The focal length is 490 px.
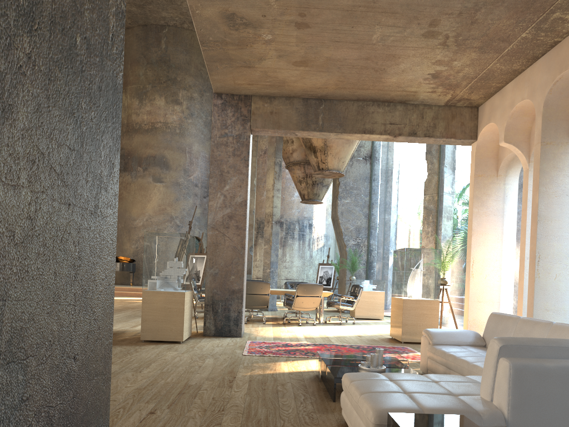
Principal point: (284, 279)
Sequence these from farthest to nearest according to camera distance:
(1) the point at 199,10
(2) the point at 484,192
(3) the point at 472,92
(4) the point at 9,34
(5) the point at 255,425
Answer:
(2) the point at 484,192 > (3) the point at 472,92 > (1) the point at 199,10 > (5) the point at 255,425 > (4) the point at 9,34

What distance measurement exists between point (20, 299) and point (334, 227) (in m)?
14.9

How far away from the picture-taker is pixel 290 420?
11.2 ft

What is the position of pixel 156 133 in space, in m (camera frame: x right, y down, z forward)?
(-5.50, -6.29, 20.98)

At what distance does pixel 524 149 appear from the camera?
697cm

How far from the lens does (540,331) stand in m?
4.12

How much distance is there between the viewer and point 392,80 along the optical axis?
22.8 ft

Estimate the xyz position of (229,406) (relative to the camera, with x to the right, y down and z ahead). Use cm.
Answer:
(-41, 96, 369)

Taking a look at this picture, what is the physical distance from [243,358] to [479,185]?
4.88m

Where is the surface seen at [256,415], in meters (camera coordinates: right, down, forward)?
(-0.20, 0.97, 3.50)

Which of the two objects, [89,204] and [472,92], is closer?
[89,204]

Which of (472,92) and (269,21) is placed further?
(472,92)

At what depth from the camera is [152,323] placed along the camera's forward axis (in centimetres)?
681

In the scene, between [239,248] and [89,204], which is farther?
[239,248]

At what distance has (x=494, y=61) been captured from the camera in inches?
246

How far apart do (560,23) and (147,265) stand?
39665 millimetres

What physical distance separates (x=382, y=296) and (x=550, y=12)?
7.92 metres

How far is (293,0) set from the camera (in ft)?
16.5

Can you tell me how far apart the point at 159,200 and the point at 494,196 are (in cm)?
1589

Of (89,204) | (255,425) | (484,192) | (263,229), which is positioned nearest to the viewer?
(89,204)

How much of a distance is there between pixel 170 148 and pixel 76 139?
21.3 meters

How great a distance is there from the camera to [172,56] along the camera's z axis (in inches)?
828

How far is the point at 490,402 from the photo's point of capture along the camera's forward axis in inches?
104
